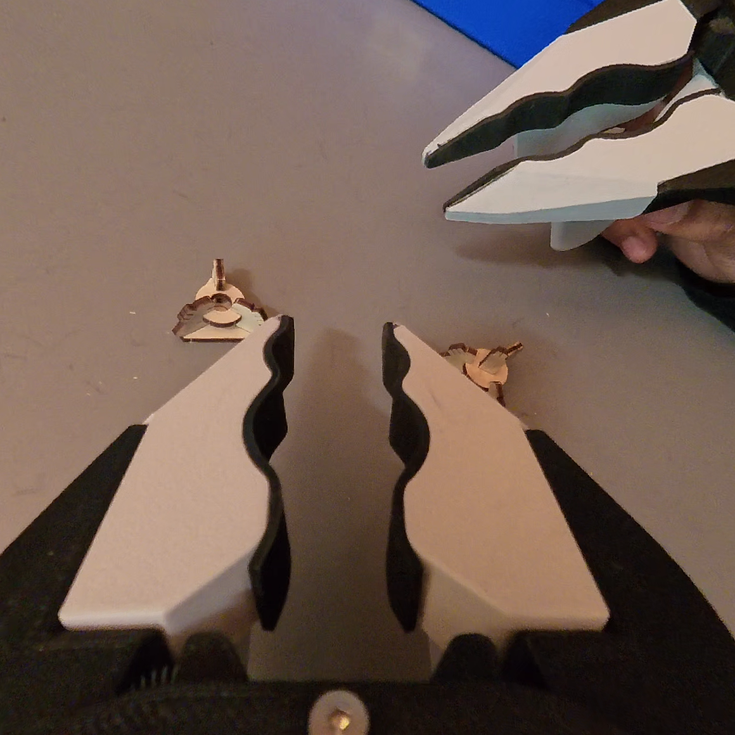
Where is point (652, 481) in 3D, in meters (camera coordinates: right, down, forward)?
(0.118, 0.048, 0.217)

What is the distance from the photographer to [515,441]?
0.303 feet

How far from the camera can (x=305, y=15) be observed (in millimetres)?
295

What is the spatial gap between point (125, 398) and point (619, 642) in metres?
0.149

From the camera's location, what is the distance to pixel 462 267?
0.241 m

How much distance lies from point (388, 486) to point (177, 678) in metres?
0.120

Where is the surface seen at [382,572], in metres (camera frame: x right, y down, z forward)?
(0.004, 0.066, 0.163)

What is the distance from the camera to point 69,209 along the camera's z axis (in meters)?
0.187

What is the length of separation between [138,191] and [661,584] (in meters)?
0.210

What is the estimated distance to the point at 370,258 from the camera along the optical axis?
0.224m

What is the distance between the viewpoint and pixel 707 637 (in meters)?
0.063

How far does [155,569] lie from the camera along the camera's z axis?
0.067 meters

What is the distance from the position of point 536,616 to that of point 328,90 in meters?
0.274

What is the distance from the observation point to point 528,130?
189 millimetres

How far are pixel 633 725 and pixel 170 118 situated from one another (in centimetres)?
25.3

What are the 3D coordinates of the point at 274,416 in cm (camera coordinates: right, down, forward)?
(-1.8, 1.0, 9.8)

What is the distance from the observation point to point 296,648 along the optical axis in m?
0.145
